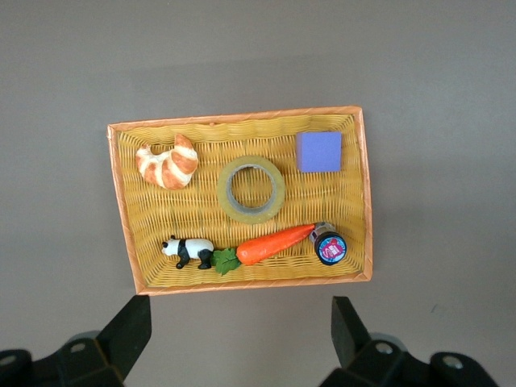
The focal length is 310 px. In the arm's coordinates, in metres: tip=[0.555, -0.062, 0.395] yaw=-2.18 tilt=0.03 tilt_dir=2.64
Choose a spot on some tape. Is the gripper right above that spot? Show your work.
Tape: at (247, 215)
Where the gripper would land: (254, 205)
Offset right in the image ≈ -0.009 m
Offset up in the image ≈ -0.010 m
Image right, in the arm's axes = (cos(yaw), sin(yaw)) = (cos(-2.18), sin(-2.18)) = (-0.572, -0.820)
Image up, in the arm's axes = (-sin(yaw), cos(yaw)) = (0.820, -0.572)
Move = offset right × image right + offset up × image up = -0.009 × (-0.572, -0.820) + (-0.010) × (0.820, -0.572) = (-0.003, 0.013) m
Target = tip + move = (0.555, -0.062) + (-0.003, 0.013) = (0.552, -0.049) m
Distance to move = √((-0.003)² + 0.013²) = 0.013 m
Lined up (within 0.02 m)? 0.013 < 0.02, so yes
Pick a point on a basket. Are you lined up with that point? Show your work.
Basket: at (155, 213)
Where the gripper would land: (254, 205)
Offset right in the image ≈ -0.176 m
Offset up in the image ≈ -0.010 m
Image right, in the arm's axes = (cos(yaw), sin(yaw)) = (cos(-2.18), sin(-2.18)) = (-0.572, -0.820)
Image up, in the arm's axes = (-sin(yaw), cos(yaw)) = (0.820, -0.572)
Move = offset right × image right + offset up × image up = -0.176 × (-0.572, -0.820) + (-0.010) × (0.820, -0.572) = (0.092, 0.150) m
Target = tip + move = (0.555, -0.062) + (0.092, 0.150) = (0.647, 0.088) m
Distance to move = √(0.092² + 0.150²) = 0.176 m
Lined up (within 0.02 m)? 0.176 ≥ 0.02, so no
